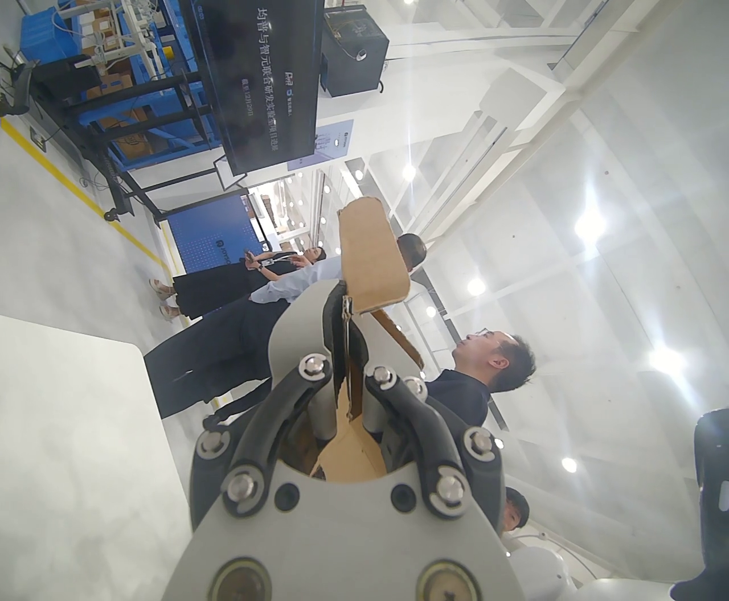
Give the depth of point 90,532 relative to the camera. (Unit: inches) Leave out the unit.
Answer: 12.1
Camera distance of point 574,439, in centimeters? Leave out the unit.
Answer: 382.8
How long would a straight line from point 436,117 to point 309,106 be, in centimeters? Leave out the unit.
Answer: 251.7
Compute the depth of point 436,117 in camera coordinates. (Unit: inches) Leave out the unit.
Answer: 146.7
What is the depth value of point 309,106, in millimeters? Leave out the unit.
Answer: 2063
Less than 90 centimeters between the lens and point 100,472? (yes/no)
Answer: Yes.
